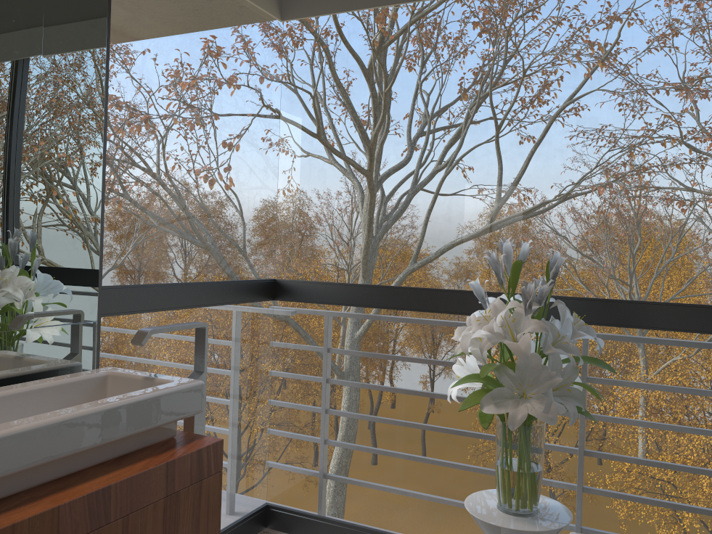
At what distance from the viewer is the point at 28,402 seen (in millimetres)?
1562

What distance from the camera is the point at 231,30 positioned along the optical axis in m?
5.09

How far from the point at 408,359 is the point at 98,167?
5.20m

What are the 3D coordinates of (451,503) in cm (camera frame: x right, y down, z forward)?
(90, 225, 615)

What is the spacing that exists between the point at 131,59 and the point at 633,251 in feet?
80.5

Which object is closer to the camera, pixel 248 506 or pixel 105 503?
pixel 105 503

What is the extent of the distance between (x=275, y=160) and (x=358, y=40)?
4.01 ft

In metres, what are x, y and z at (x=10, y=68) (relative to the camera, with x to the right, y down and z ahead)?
(-0.86, -0.49, 1.58)

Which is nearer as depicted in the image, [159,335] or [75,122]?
[75,122]

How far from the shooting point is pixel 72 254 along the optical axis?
1797 mm

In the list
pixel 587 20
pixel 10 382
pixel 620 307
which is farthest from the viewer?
pixel 587 20

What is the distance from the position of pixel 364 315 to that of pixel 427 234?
2.64 metres

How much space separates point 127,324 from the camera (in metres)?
49.5

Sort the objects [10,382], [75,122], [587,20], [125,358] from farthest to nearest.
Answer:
[125,358] > [587,20] > [75,122] > [10,382]

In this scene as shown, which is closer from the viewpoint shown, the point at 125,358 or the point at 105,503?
the point at 105,503

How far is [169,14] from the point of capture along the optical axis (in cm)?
733

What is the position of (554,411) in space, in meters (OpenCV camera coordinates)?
(0.52, 0.38, 1.69)

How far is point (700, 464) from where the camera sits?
27.6m

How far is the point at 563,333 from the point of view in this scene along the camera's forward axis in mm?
1815

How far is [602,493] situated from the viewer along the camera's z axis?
5281 millimetres

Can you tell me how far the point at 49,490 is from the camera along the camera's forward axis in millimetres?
1311

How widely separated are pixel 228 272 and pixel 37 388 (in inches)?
527

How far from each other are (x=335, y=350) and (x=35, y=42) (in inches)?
228
